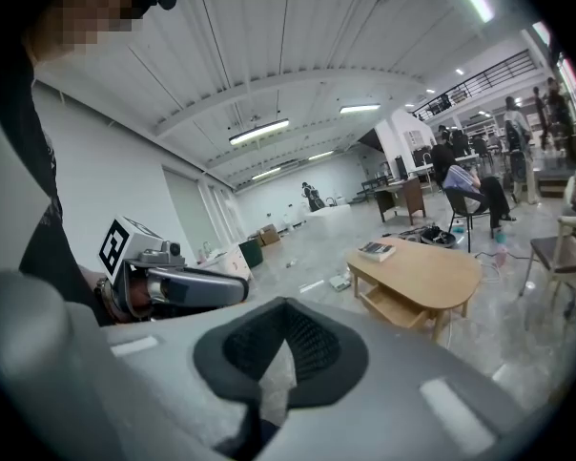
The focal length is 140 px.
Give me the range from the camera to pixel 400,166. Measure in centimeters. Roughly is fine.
Around 402 cm.
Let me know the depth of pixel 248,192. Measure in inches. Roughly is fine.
Around 200 in.
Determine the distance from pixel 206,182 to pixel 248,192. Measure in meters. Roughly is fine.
Around 1.79 m.
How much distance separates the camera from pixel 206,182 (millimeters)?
Around 3439 mm.
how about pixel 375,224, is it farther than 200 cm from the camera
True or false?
True.
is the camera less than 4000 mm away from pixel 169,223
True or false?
True.
